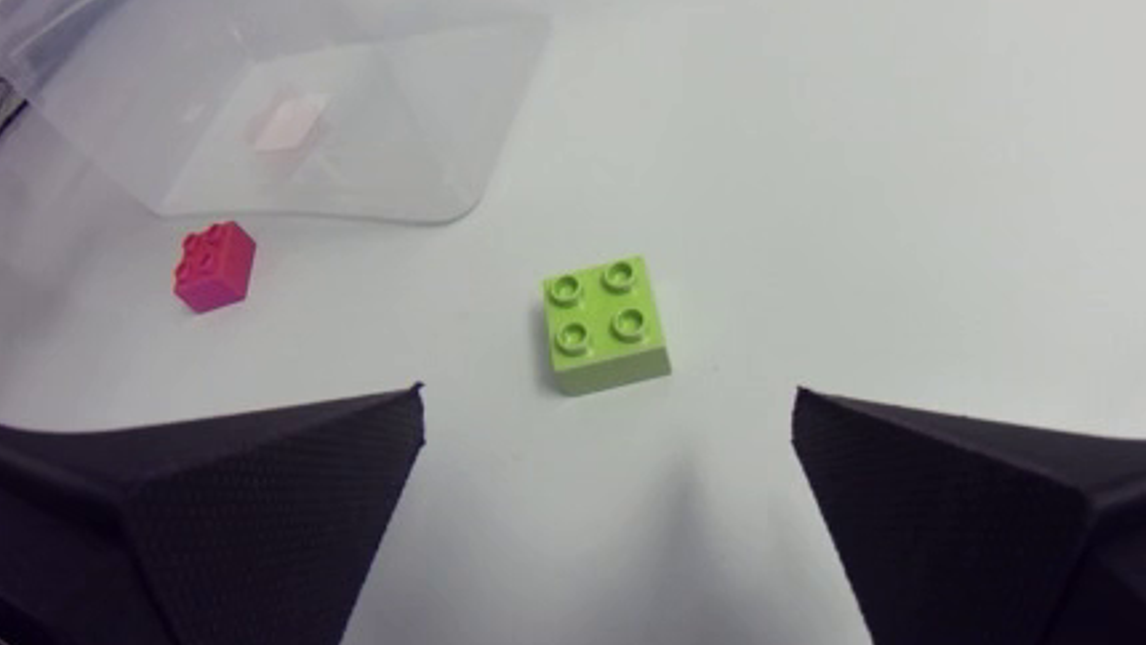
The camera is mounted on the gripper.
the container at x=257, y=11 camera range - 15.0 centimeters
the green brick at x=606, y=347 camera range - 16.5 centimeters
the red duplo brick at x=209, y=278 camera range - 21.5 centimeters
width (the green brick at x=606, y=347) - 3.1 centimeters
